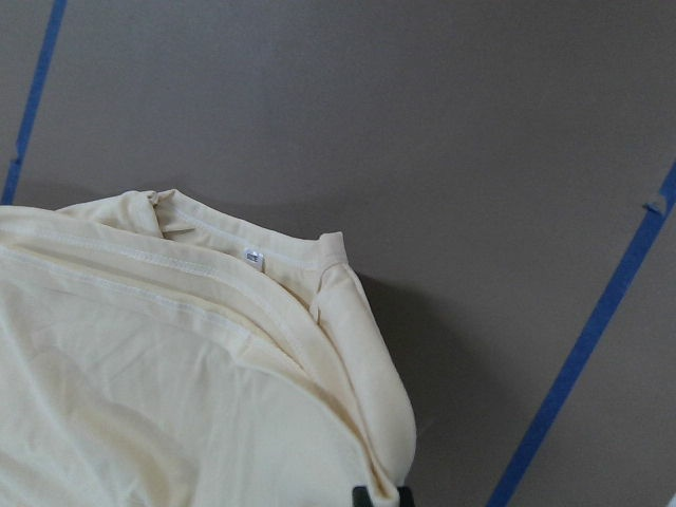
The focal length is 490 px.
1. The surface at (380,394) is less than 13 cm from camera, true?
No.
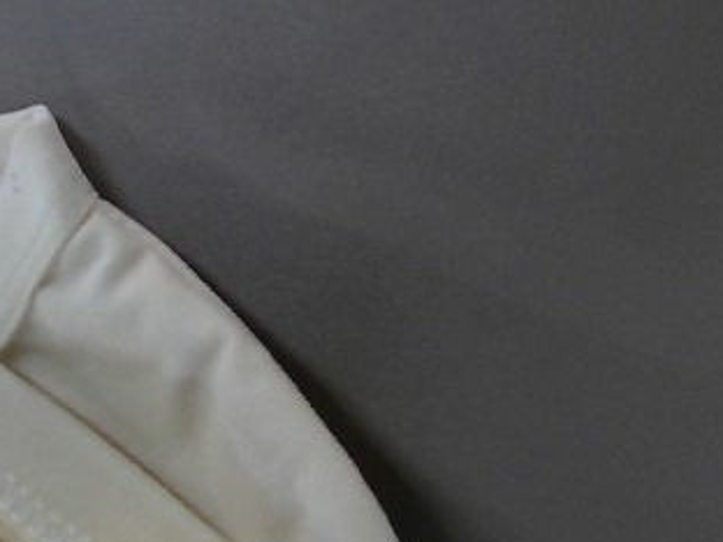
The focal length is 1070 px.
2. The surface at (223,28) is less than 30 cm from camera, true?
Yes.
